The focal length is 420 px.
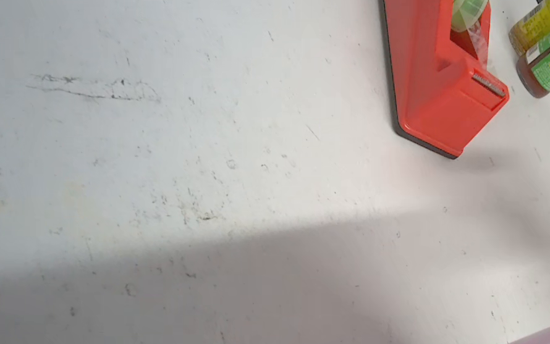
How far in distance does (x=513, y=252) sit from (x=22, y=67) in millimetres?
311

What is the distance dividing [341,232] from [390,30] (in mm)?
175

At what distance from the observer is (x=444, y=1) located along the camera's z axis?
28.5cm

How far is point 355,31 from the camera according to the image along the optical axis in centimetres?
34.0

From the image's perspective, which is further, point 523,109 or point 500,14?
point 500,14

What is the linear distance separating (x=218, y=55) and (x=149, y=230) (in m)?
0.106

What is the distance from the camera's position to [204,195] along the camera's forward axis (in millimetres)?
217

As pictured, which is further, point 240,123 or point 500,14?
point 500,14

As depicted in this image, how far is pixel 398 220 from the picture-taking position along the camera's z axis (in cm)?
26.5

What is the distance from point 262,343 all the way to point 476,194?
0.706 feet

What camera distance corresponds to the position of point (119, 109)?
8.74 inches

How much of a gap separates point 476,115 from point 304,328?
0.601ft

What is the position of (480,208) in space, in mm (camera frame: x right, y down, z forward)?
(164, 25, 312)

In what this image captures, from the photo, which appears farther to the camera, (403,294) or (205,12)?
(205,12)

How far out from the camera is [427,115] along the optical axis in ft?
0.912

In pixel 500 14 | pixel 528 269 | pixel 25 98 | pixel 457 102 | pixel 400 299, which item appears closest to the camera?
pixel 25 98

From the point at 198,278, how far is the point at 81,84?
89mm

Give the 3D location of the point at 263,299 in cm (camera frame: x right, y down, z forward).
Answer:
(-0.5, 5.6, 20.2)

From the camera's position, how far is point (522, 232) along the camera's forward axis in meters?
0.324

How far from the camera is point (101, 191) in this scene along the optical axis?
0.658 feet

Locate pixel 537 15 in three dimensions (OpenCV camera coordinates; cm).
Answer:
(29.5, -17.7, 43.7)

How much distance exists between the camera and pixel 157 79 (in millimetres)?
238

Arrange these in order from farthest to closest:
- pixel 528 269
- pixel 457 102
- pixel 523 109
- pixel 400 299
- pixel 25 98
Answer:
1. pixel 523 109
2. pixel 528 269
3. pixel 457 102
4. pixel 400 299
5. pixel 25 98
